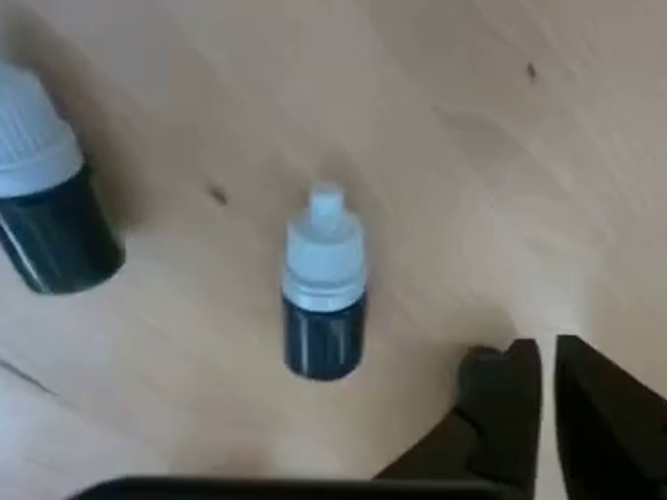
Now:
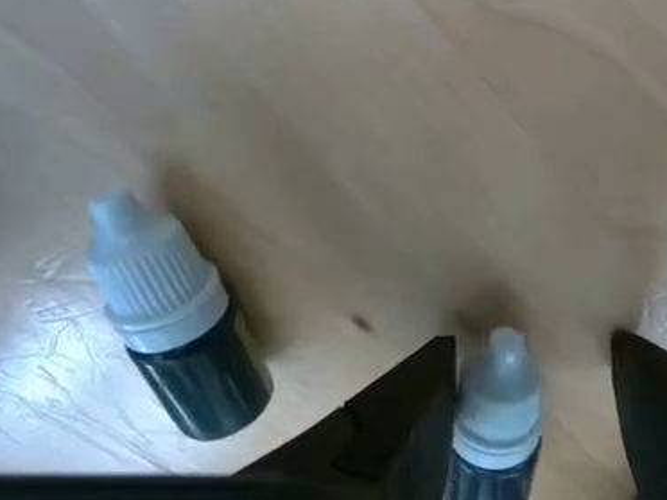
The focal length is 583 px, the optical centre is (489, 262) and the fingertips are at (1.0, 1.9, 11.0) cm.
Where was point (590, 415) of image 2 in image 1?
[419, 288]
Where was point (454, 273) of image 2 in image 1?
[301, 149]
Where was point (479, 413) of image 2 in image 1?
[302, 255]
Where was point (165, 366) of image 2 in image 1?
[13, 214]
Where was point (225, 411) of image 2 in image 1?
[71, 268]
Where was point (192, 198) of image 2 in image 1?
[51, 54]
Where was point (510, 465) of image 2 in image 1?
[334, 308]
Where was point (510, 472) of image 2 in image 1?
[335, 316]
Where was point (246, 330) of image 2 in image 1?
[102, 194]
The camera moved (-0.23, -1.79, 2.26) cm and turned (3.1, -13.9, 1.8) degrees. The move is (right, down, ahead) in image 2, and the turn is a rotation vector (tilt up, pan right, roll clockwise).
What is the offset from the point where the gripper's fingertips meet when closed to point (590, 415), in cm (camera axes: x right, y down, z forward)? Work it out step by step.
Match in image 1: (419, 288)
Lens distortion: small
Corrected for the turn = (419, 288) rotated by (-3.1, 13.9, -1.8) degrees = (563, 320)
Disparity in y = 320 - 415 = -95 px
Pixels from centre = 320 - 262 = 58 px
Depth = (focal length * move down - pixels from centre * move ahead) / disparity = (583 * (-1.79) - 58 * 2.26) / (-95) = (-1043.57 - 131.08) / (-95) = -1174.65 / (-95) = 12.4 cm
Right of the camera = (x - centre x) * depth / focal length = (590 - 489) * 12.4 / 583 = 2.1 cm
Down from the camera = (y - centre y) * depth / focal length = (415 - 262) * 12.4 / 583 = 3.3 cm
Offset = (right, down, depth) - fingertips = (2.1, 3.3, 12.4) - (1.0, 1.9, 11.0) = (1.1, 1.4, 1.4) cm
Would closing now pinch that exact spot? maybe
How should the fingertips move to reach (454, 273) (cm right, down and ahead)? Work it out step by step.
Match in image 1: (301, 149)
Lens distortion: small
Corrected for the turn = (301, 149) rotated by (-3.1, 13.9, -1.8) degrees = (447, 189)
Disparity in y = 189 - 273 = -84 px
Pixels from centre = 189 - 262 = -73 px
Depth = (focal length * move down - pixels from centre * move ahead) / disparity = (583 * (-1.79) - (-73) * 2.26) / (-84) = (-1043.57 - (-164.98)) / (-84) = -878.59 / (-84) = 10.5 cm
Right of the camera = (x - centre x) * depth / focal length = (454 - 489) * 10.5 / 583 = -0.6 cm
Down from the camera = (y - centre y) * depth / focal length = (273 - 262) * 10.5 / 583 = 0.2 cm
Offset = (right, down, depth) - fingertips = (-0.6, 0.2, 10.5) - (1.0, 1.9, 11.0) = (-1.6, -1.7, -0.5) cm
Would closing now pinch that exact spot? no
